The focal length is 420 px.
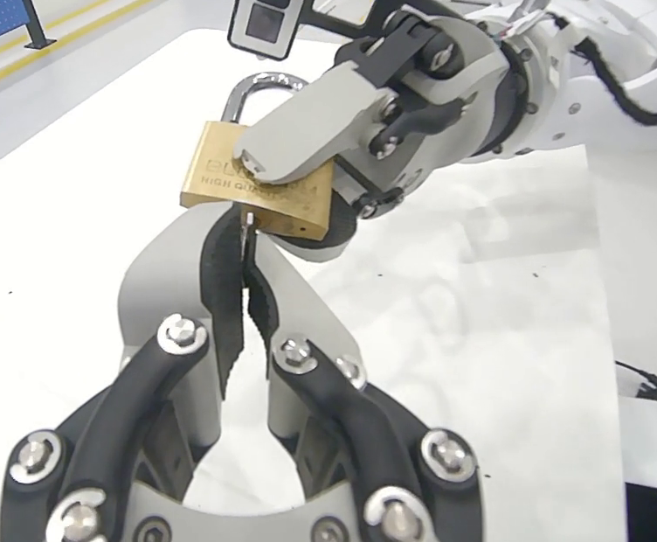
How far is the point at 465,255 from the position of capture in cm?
36.4

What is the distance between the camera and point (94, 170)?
40.1 centimetres

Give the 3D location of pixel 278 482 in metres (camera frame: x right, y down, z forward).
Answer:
(-0.028, 0.118, 0.237)

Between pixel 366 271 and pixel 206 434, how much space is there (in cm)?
26.1

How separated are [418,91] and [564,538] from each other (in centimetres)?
23.7

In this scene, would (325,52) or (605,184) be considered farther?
(605,184)

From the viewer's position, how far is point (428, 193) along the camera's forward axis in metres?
0.412

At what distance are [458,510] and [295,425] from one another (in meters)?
0.032

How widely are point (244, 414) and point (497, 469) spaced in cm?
14.8

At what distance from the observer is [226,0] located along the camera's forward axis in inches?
102.69

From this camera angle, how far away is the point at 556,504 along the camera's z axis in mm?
247

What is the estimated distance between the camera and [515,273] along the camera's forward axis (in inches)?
14.00

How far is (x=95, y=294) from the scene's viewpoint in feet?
0.998

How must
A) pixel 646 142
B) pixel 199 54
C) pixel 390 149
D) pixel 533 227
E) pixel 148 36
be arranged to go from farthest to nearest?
1. pixel 148 36
2. pixel 199 54
3. pixel 533 227
4. pixel 646 142
5. pixel 390 149

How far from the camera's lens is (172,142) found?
442 mm

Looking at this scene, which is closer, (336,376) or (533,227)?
(336,376)

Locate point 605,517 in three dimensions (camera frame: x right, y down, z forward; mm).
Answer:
(147, 131, 245)
